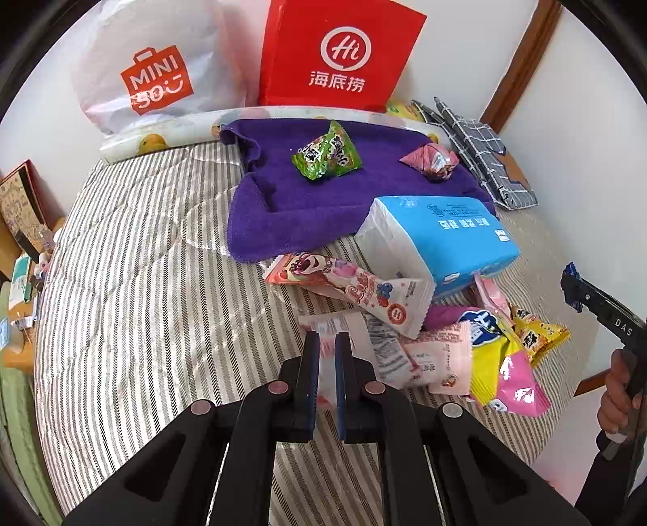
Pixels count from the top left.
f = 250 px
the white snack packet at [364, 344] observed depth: 15.1 centimeters.
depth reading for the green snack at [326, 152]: 24.3 centimeters.
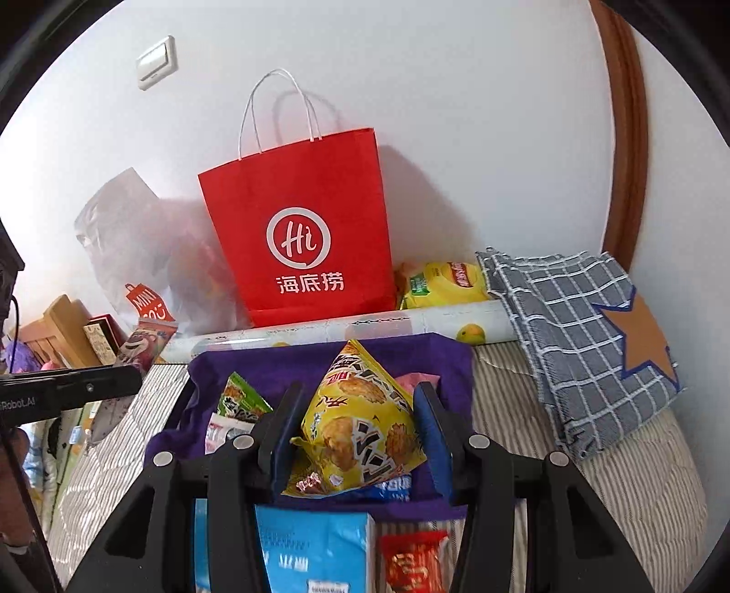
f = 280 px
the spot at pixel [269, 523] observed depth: 15.4 centimeters.
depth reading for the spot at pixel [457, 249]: 44.9 centimeters.
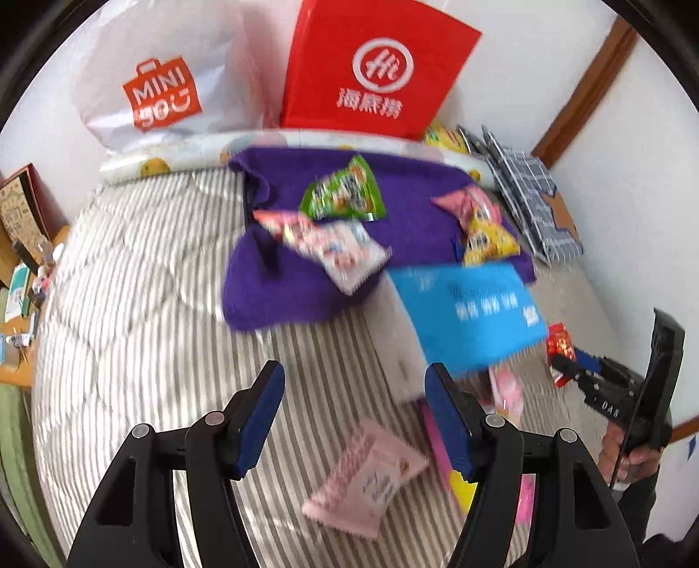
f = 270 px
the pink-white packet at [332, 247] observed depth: 19.8 centimeters.
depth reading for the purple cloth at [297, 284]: 18.4 centimeters.
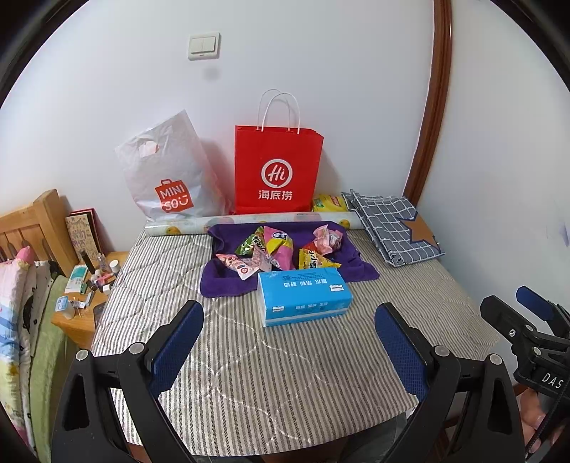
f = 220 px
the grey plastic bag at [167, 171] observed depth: 45.6 centimeters.
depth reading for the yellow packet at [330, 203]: 71.6 centimeters.
